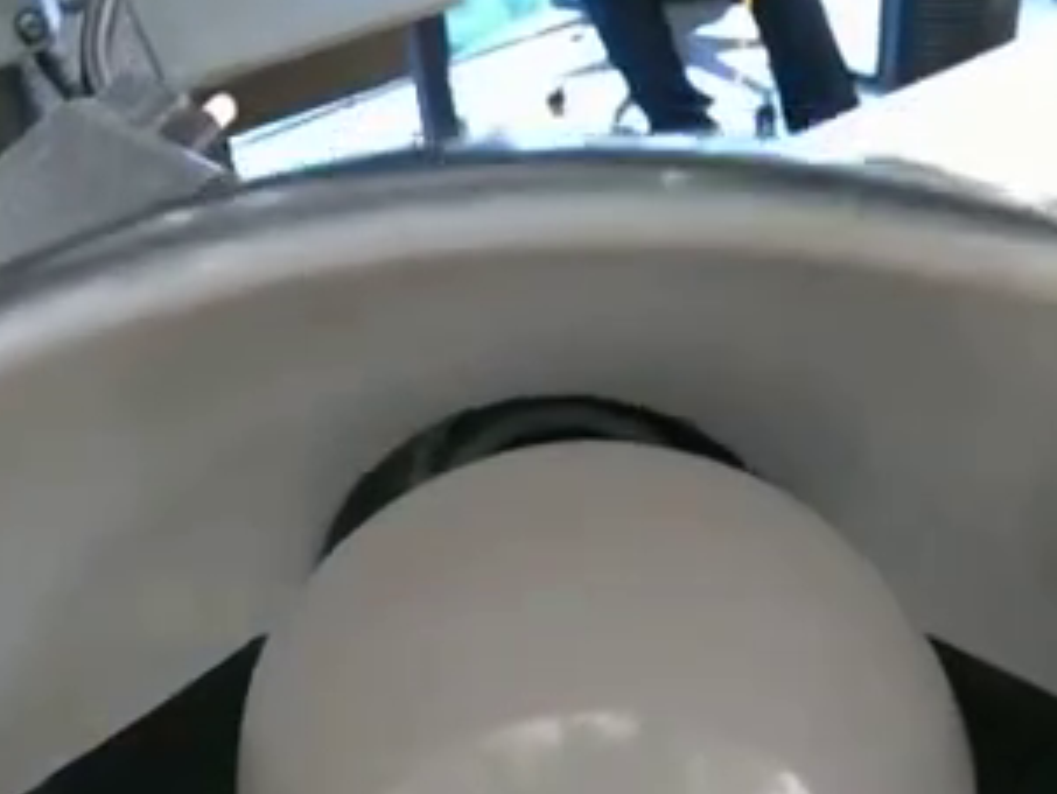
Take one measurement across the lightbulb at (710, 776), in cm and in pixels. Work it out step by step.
Actual span ≈ 5.1 cm
Edge pixels: (239, 770), (974, 780)
Span in pixels = √((974 − 239)² + (780 − 770)²) = 735 px
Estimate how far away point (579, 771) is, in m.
0.071
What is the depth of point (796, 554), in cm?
8.0
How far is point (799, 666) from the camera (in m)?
0.074
